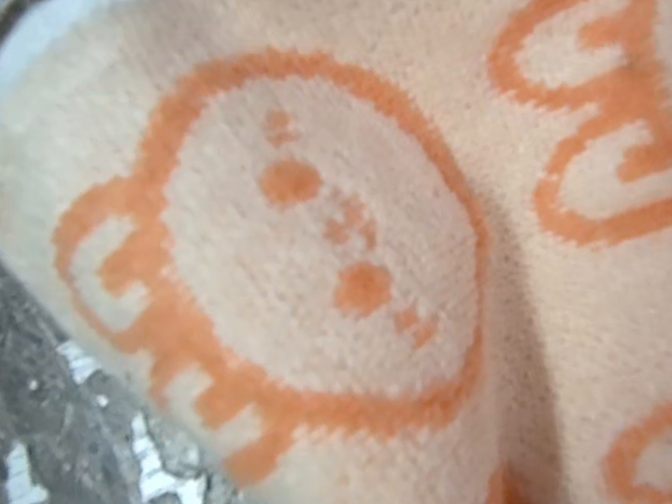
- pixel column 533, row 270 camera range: 0.095 meters
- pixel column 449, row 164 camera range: 0.095 meters
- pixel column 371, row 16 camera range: 0.096 meters
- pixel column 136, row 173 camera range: 0.086 meters
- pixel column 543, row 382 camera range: 0.094 meters
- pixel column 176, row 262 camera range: 0.084 meters
